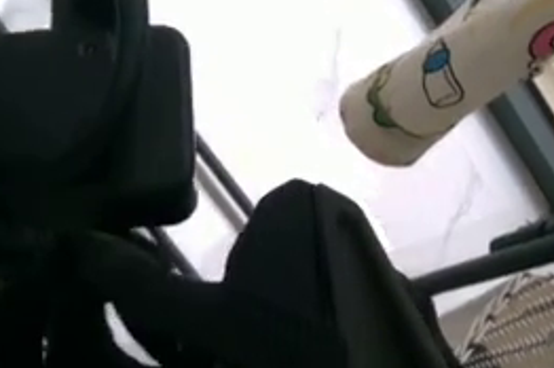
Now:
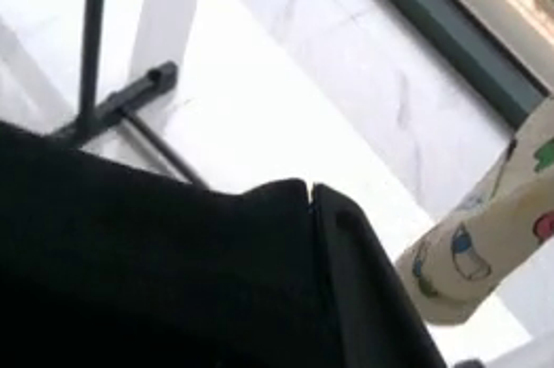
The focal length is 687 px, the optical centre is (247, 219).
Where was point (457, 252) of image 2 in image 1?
[429, 72]
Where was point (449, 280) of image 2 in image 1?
[411, 108]
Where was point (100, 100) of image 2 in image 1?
out of view
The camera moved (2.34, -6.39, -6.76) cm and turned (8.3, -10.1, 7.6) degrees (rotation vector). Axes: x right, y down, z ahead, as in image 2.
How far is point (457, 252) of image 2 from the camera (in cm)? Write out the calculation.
Match in image 1: (429, 72)
Lens distortion: small
With the camera's turn undone = (429, 72) rotated by (-8.3, 10.1, -7.6) degrees = (544, 136)
Parallax in y = 136 − 252 = -116 px
Pixels from centre = 136 − 219 = -83 px
Depth = (focal length × move down − pixels from centre × move ahead) / parallax = (687 × (-6.39) − (-83) × (-6.76)) / (-116) = (-4389.93 − 561.08) / (-116) = -4951.01 / (-116) = 42.7 cm
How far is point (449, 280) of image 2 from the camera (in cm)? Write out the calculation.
Match in image 1: (411, 108)
Lens distortion: small
With the camera's turn undone = (411, 108) rotated by (-8.3, 10.1, -7.6) degrees = (532, 175)
Parallax in y = 175 − 280 = -105 px
Pixels from centre = 175 − 219 = -44 px
Depth = (focal length × move down − pixels from centre × move ahead) / parallax = (687 × (-6.39) − (-44) × (-6.76)) / (-105) = (-4389.93 − 297.44) / (-105) = -4687.37 / (-105) = 44.6 cm
